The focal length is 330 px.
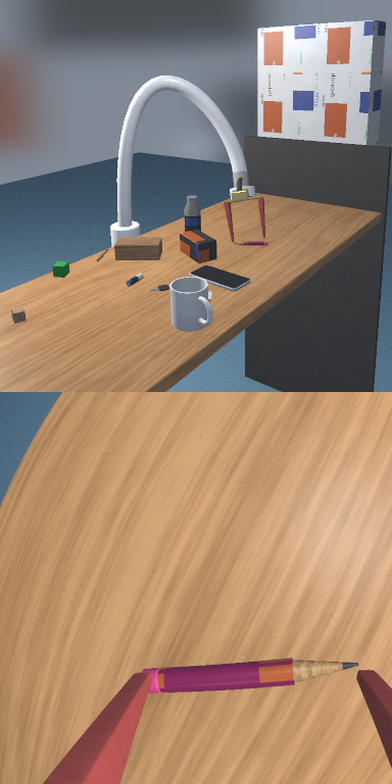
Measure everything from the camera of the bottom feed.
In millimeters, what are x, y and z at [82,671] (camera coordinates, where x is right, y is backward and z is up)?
(-62, -163, -43)

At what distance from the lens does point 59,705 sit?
0.549 feet

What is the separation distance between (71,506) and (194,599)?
0.307 ft

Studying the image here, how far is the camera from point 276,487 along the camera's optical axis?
0.139 m

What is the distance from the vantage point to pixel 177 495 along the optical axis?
0.505 feet

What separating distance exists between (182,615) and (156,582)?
0.067 feet

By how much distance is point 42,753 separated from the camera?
6.73 inches

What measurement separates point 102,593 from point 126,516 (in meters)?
0.041

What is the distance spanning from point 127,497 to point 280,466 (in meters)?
0.078

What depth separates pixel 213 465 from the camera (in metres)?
0.150

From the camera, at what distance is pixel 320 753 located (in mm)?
122

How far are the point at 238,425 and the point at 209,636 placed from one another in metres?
0.103

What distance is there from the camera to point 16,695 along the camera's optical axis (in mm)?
180

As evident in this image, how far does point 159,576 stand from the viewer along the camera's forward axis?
15.3 centimetres

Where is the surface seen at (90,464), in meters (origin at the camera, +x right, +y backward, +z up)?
(-0.063, -0.174, 0.071)

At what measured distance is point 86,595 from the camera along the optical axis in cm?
16.6

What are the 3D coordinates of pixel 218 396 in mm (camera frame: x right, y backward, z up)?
(8, -153, 102)
